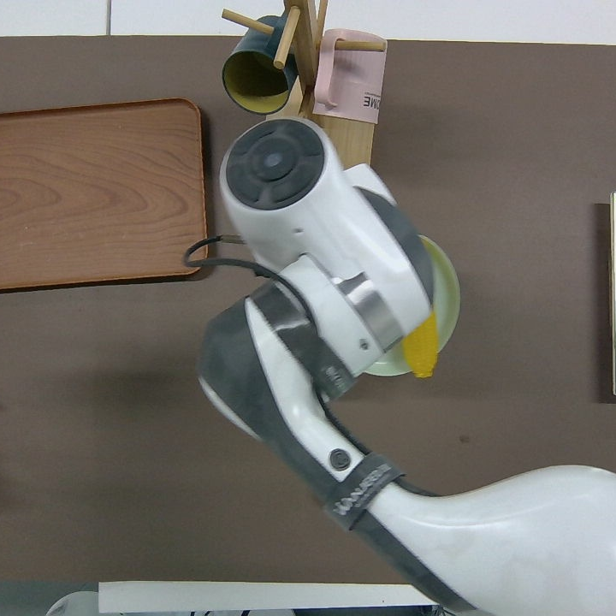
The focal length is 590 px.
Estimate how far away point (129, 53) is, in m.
0.88
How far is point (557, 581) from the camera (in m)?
0.32
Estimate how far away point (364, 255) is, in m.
0.40
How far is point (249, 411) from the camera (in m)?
0.38
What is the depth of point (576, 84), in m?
0.88
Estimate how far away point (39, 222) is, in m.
0.85
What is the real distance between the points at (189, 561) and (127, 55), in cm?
74.6
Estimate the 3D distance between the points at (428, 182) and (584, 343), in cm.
32.8
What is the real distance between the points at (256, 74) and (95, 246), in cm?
34.2
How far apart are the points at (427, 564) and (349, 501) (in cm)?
5.9
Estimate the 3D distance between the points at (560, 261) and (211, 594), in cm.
68.5
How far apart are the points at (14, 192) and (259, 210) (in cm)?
66.7
